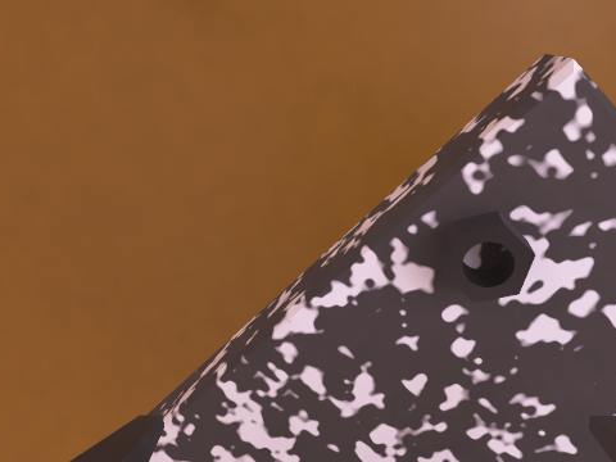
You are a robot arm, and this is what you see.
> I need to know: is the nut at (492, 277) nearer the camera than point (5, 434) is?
Yes.
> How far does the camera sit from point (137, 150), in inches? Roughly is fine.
43 inches.
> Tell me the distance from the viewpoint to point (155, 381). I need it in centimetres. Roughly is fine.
130 centimetres.
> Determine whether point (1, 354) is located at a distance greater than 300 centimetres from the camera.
No.
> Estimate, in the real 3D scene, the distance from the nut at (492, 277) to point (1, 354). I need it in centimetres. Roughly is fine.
153 centimetres.
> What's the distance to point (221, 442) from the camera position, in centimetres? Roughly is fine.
18 centimetres.
